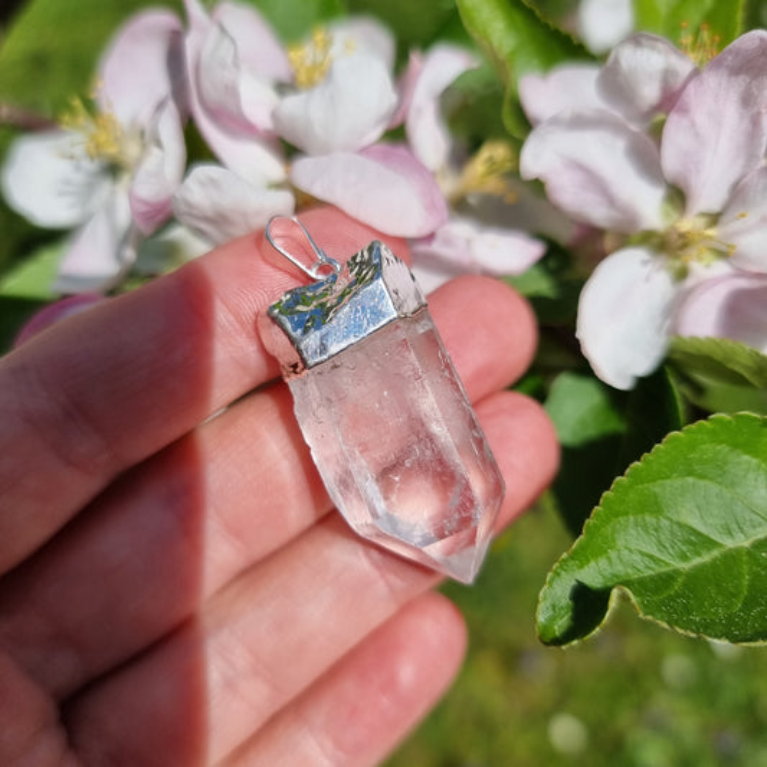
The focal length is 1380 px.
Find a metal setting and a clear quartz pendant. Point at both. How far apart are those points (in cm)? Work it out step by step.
Metal setting: pixel (347, 304), depth ≈ 17.4 cm
Clear quartz pendant: pixel (386, 413), depth ≈ 17.7 cm
Gap across the image ≈ 1.5 cm
Depth gap = 17.7 − 17.4 = 0.3 cm
Straight-line distance = √(gap across the image² + depth gap²) = √(1.5² + 0.3²) = 1.5 cm
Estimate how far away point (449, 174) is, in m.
0.191
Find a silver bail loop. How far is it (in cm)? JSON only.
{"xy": [317, 251], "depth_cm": 18.3}
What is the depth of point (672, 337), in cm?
16.8
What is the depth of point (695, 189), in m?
0.169
